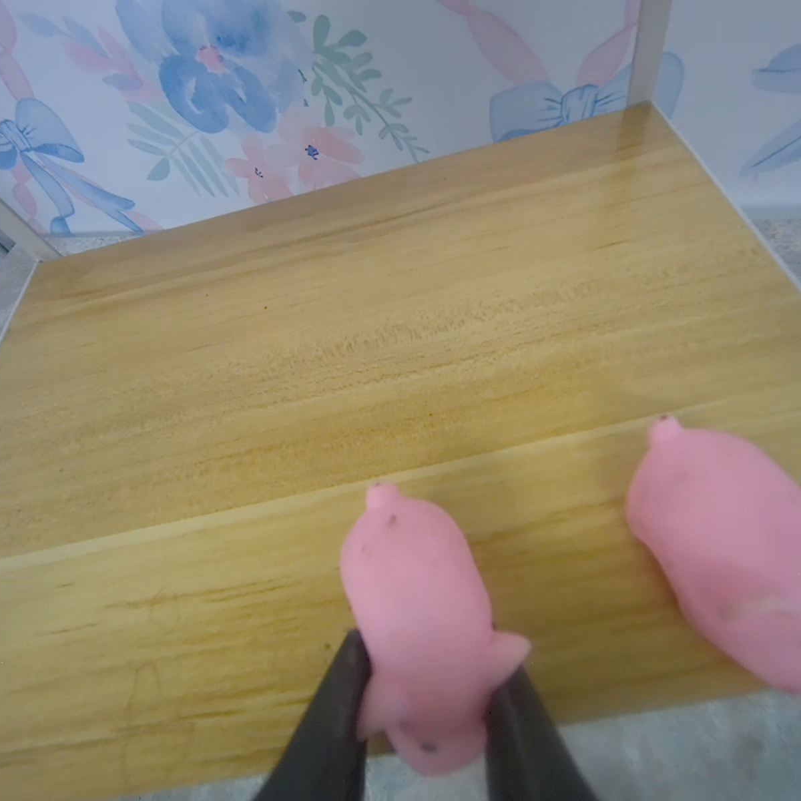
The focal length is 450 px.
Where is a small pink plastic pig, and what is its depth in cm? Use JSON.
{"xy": [769, 571], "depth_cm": 7.8}
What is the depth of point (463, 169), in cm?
19.1
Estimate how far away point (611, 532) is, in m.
0.108
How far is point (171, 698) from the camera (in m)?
0.107
